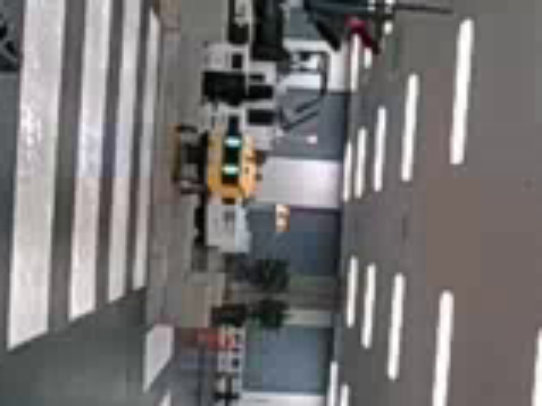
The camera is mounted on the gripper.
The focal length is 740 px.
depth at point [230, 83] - 30.6 feet
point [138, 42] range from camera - 18.1 feet
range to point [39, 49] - 10.8 feet
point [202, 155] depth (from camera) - 24.0 feet
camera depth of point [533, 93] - 15.8 feet
